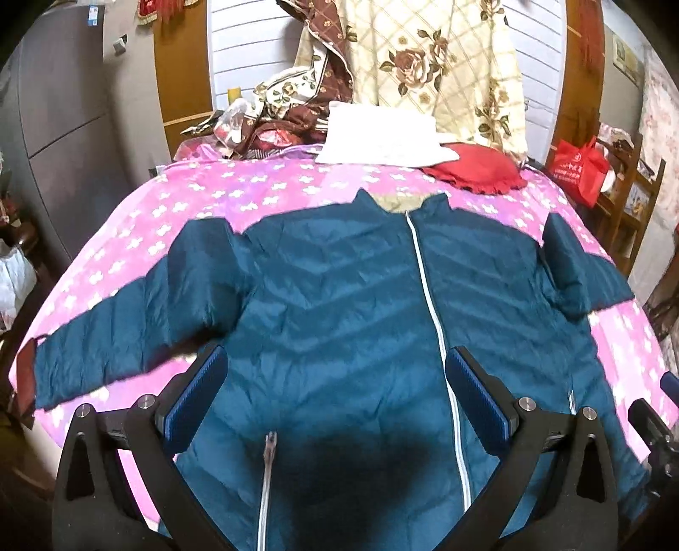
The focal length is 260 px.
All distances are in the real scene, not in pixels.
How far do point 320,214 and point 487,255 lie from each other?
11.60 inches

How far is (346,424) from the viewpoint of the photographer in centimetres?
20.8

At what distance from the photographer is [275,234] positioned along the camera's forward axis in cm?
40.3

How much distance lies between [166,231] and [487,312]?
0.598 m

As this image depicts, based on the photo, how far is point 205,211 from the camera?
20.29 inches

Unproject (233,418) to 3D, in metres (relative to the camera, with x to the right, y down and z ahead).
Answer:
(-0.096, 0.131, 0.205)

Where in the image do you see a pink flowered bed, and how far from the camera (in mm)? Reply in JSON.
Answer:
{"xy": [127, 237], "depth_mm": 455}

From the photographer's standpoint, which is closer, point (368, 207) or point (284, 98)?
point (368, 207)

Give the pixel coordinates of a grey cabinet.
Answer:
[63,126]

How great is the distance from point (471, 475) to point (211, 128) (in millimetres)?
1195

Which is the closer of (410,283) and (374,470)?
(374,470)

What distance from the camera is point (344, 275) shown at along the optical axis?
1.149 ft

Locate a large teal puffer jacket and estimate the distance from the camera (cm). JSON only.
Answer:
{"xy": [339, 304], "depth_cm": 31.5}

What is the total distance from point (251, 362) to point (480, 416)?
0.228 metres

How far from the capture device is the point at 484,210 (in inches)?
21.67

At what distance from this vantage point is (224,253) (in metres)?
0.314

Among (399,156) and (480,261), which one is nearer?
(480,261)

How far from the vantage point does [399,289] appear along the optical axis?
33.5cm

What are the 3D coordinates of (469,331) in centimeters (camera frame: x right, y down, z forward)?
(16.0, 6.5, 28.2)

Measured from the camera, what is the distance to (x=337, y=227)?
0.414m
